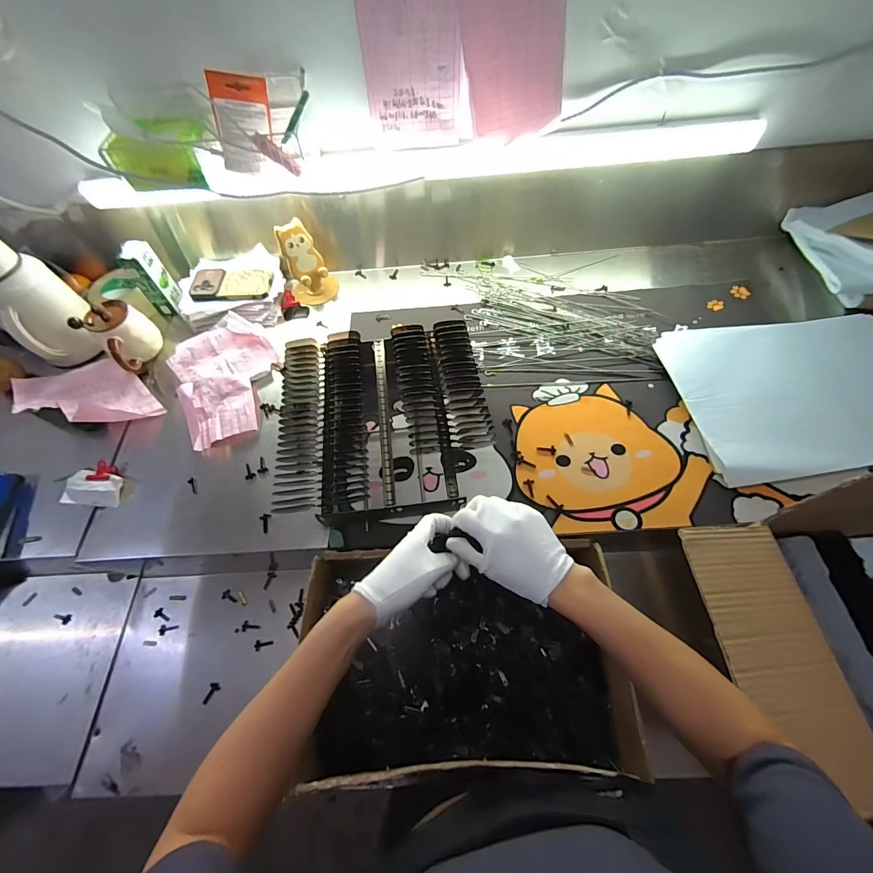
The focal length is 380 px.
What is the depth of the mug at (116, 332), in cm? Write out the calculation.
Edge pixels: (89, 304), (157, 357)
Real span: about 15.9 cm
Span in the image = sqrt((157 - 89)^2 + (357 - 304)^2) = 86 px
Depth = focal length * real span / span in the image = 380 * 15.9 / 86 = 70.3 cm
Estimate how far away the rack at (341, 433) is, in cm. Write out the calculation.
Edge pixels: (278, 423), (492, 424)
Real span: about 33.2 cm
Span in the image = sqrt((492 - 278)^2 + (424 - 423)^2) = 214 px
Depth = focal length * real span / span in the image = 380 * 33.2 / 214 = 59.0 cm
